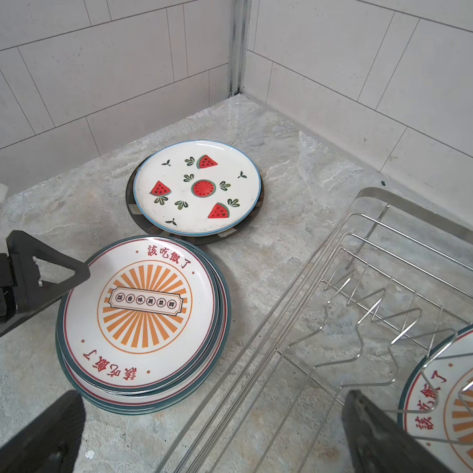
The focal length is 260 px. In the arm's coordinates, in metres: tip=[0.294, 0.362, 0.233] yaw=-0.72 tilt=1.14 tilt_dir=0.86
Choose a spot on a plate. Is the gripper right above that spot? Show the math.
Plate: pixel (197, 183)
Where the gripper would land: (206, 453)
Error right in the image ≈ -0.012 m
Error up in the image ≈ 0.347 m
Image right, in the arm's axes = (cos(yaw), sin(yaw)) = (cos(-0.72), sin(-0.72)) = (0.752, -0.659)
Image up, in the arm's axes = (-sin(yaw), cos(yaw)) = (0.659, 0.752)
Move = error right × image right + error up × image up = -0.012 × (0.752, -0.659) + 0.347 × (0.659, 0.752) = (0.220, 0.269) m
New position = tip + move = (0.294, 0.362) + (0.220, 0.269) = (0.514, 0.631) m
Distance to move = √(0.220² + 0.269²) = 0.348 m
Lined up (within 0.02 m)? 0.348 ≥ 0.02, so no
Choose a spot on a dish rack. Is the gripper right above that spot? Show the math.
Dish rack: pixel (402, 276)
Where the gripper would land: (206, 453)
Error right in the image ≈ 0.275 m
Error up in the image ≈ 0.184 m
Image right, in the arm's axes = (cos(yaw), sin(yaw)) = (cos(-0.72), sin(-0.72)) = (0.752, -0.659)
Image up, in the arm's axes = (-sin(yaw), cos(yaw)) = (0.659, 0.752)
Move = error right × image right + error up × image up = 0.275 × (0.752, -0.659) + 0.184 × (0.659, 0.752) = (0.328, -0.043) m
New position = tip + move = (0.294, 0.362) + (0.328, -0.043) = (0.622, 0.319) m
Distance to move = √(0.328² + (-0.043)²) = 0.331 m
Lined up (within 0.02 m)? 0.331 ≥ 0.02, so no
